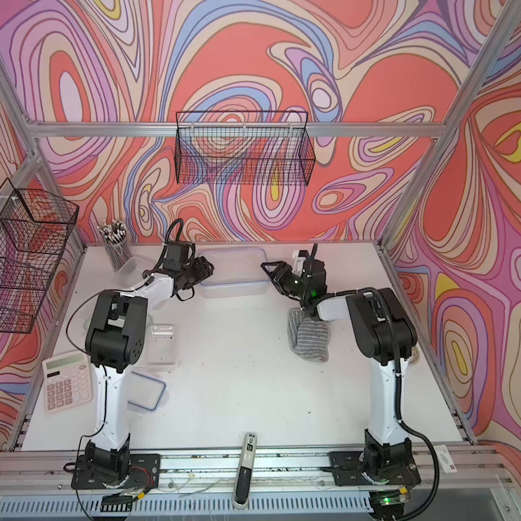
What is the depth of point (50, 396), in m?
0.846
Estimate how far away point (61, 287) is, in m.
1.134
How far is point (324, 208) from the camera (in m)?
1.157
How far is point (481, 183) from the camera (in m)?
0.799
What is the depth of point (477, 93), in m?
0.825
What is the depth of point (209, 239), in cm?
124.9
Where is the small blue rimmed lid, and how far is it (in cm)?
(143, 392), 87.2 cm
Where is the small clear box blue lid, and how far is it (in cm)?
(159, 352), 94.9 cm
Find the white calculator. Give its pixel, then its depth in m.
(66, 380), 0.863 m
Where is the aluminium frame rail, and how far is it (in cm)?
(34, 129), 89.4 cm
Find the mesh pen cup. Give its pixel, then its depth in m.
(114, 232), 1.007 m
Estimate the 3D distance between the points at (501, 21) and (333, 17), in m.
0.375
